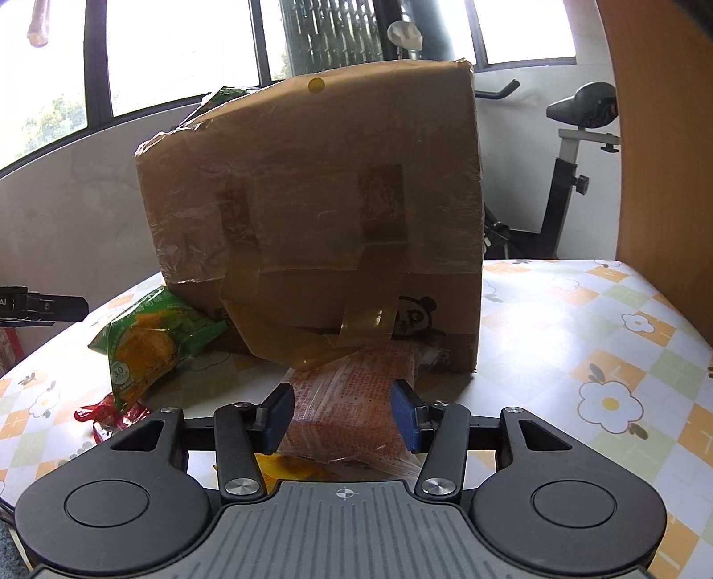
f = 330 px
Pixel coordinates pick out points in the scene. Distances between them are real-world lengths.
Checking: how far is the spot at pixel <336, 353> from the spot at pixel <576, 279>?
I'd say 339 mm.
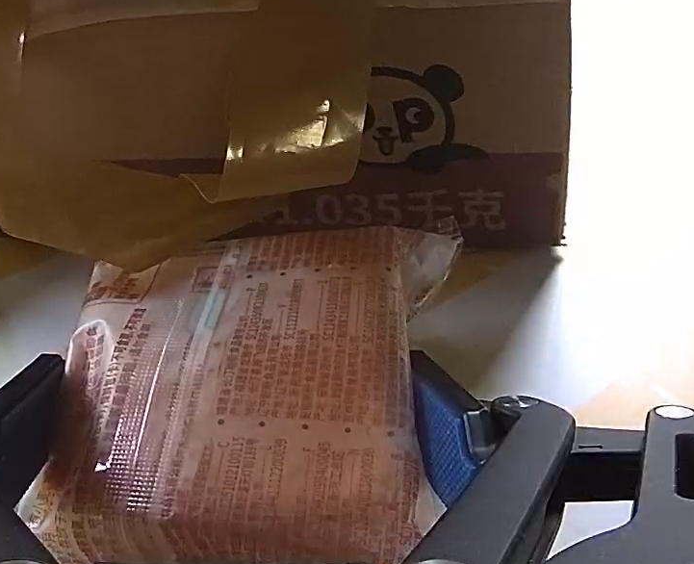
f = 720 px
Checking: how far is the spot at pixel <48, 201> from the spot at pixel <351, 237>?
I'd say 77 mm.
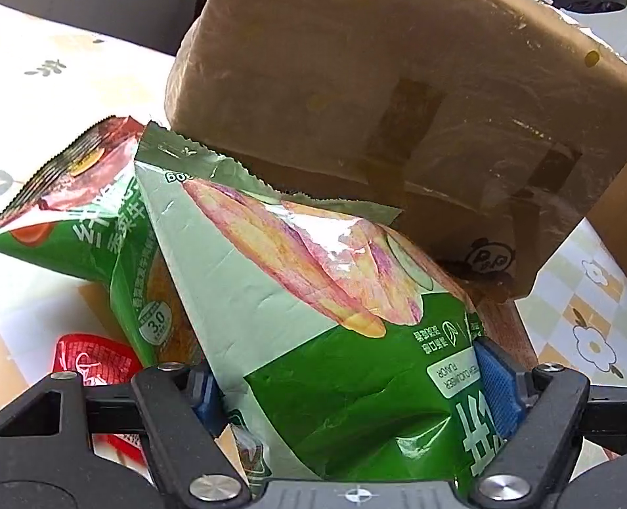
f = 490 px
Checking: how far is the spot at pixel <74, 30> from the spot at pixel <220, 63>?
I'd say 337 mm.
